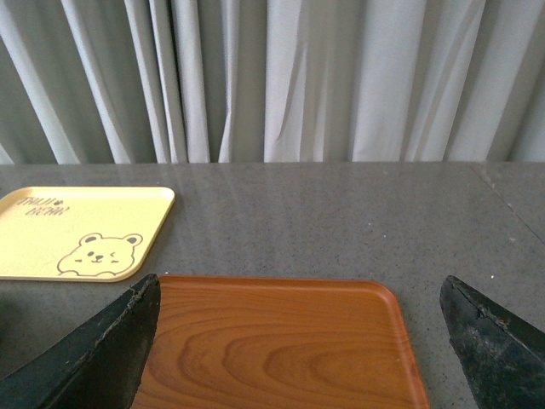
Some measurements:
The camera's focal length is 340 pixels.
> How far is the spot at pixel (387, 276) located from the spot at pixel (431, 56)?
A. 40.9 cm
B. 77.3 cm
A
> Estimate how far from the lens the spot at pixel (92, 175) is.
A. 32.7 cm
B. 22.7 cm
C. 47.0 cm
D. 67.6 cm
D
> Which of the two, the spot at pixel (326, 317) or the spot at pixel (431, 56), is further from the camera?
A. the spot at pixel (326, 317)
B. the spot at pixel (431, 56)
B
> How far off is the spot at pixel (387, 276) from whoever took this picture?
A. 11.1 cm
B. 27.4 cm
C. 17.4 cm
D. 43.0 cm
D
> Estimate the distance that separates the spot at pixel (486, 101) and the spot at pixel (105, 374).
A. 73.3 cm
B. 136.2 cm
A
